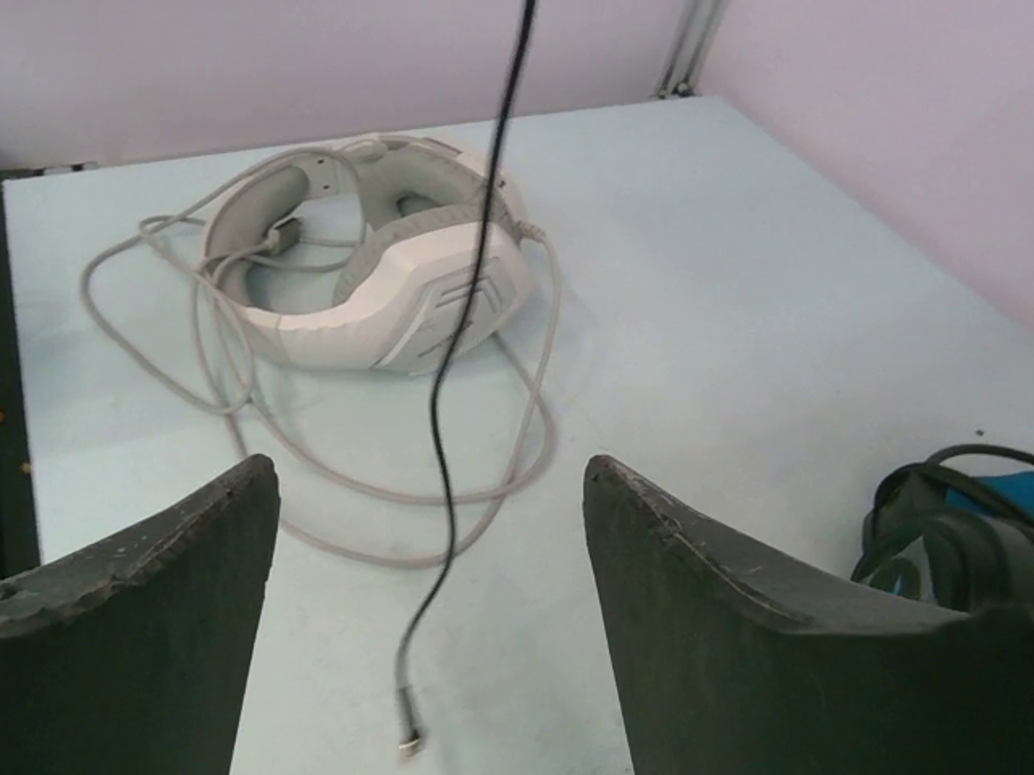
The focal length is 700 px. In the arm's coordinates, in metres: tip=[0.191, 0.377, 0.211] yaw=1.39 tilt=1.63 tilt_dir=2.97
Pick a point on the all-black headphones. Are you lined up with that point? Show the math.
All-black headphones: pixel (960, 557)
Going straight down, the gripper lands at: (384, 748)
Offset right in the picture ≈ 0.238 m
Offset up in the picture ≈ 0.058 m
Picture right, in the arm's axes = (cos(yaw), sin(yaw)) = (cos(1.39), sin(1.39)) = (0.180, 0.984)
Picture up, in the arm's axes = (-sin(yaw), cos(yaw)) = (-0.984, 0.180)
Move = offset right · picture right + offset up · picture up = 0.238 · (0.180, 0.984) + 0.058 · (-0.984, 0.180) = (-0.014, 0.245) m
Target = tip + move = (0.191, 0.377) + (-0.014, 0.245) = (0.177, 0.622) m
Distance to move = √((-0.014)² + 0.245²) = 0.245 m
Lined up (within 0.02 m)? 0.245 ≥ 0.02, so no
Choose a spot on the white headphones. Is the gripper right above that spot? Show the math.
White headphones: pixel (383, 326)
Going straight down, the gripper lands at: (384, 748)
Offset right in the picture ≈ -0.012 m
Offset up in the picture ≈ 0.194 m
Picture right, in the arm's axes = (cos(yaw), sin(yaw)) = (cos(1.39), sin(1.39)) = (0.180, 0.984)
Picture up, in the arm's axes = (-sin(yaw), cos(yaw)) = (-0.984, 0.180)
Move = offset right · picture right + offset up · picture up = -0.012 · (0.180, 0.984) + 0.194 · (-0.984, 0.180) = (-0.193, 0.023) m
Target = tip + move = (0.191, 0.377) + (-0.193, 0.023) = (-0.002, 0.400) m
Distance to move = √((-0.193)² + 0.023²) = 0.194 m
Lined up (within 0.02 m)? 0.194 ≥ 0.02, so no
